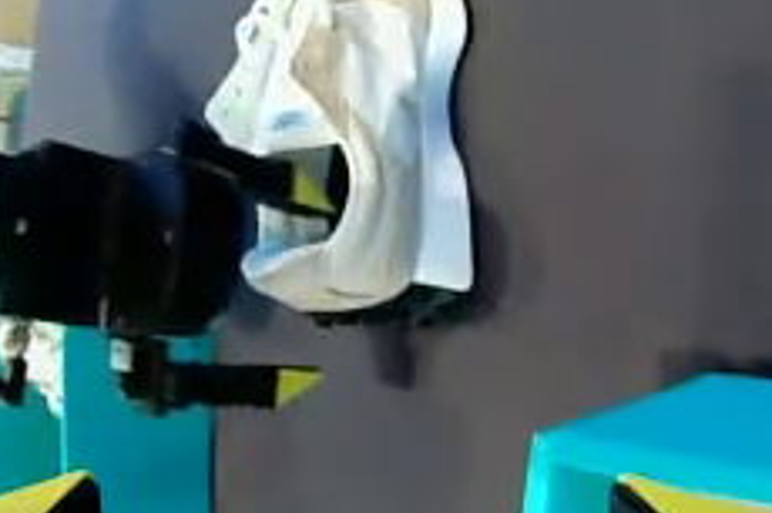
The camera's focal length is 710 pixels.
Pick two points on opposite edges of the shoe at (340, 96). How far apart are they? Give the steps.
Physical span ≈ 14.1 cm
Opposite edges: (209, 100), (450, 93)
Span in pixels = √((450 − 209)² + (100 − 93)²) = 241 px
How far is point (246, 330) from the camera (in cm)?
56.0
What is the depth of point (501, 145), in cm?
39.1
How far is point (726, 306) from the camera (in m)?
0.289
